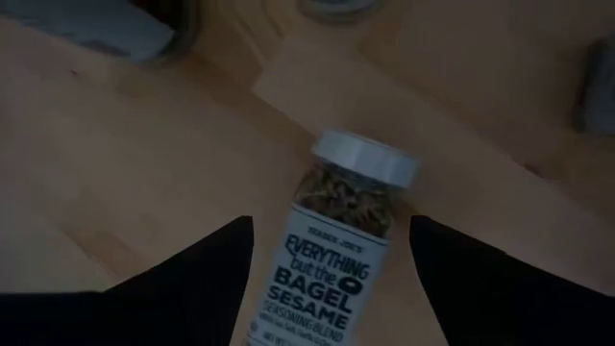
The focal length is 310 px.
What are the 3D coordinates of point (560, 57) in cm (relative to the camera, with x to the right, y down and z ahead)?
(11.4, -5.4, 13.9)

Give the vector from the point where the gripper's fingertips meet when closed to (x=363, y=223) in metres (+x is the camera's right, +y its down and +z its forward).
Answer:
(0.011, 0.000, 0.014)

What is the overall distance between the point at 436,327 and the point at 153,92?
200 millimetres

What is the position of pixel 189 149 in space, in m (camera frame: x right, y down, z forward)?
(-0.068, -0.015, 0.176)

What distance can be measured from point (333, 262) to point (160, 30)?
134 millimetres

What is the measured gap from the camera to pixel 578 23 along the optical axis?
0.14 meters

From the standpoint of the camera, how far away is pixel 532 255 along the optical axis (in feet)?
0.48

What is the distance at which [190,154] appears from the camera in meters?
0.18

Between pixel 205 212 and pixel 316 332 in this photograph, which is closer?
pixel 316 332

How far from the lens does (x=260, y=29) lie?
0.16 m

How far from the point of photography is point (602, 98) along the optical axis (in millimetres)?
132

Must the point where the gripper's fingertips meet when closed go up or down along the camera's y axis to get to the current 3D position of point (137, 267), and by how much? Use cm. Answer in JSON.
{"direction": "down", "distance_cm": 3.7}

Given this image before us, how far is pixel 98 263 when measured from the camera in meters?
0.19

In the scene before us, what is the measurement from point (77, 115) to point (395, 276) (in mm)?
208

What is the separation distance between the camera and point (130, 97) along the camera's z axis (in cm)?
18.0

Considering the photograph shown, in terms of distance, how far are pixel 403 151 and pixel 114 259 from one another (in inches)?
7.19

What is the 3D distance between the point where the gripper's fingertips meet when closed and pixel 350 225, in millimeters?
15

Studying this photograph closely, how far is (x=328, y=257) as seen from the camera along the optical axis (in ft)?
0.41

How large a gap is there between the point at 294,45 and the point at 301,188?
7.8 cm

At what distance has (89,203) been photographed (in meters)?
0.19

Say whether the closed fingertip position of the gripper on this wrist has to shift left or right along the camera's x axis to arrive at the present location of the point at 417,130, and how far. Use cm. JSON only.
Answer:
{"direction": "right", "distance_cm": 4.3}

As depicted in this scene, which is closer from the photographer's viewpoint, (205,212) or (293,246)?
(293,246)

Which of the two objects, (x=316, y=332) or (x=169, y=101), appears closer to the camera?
(x=316, y=332)

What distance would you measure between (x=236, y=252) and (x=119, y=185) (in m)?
0.14

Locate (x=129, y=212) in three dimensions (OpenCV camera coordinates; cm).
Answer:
(-10.9, 2.2, 18.6)
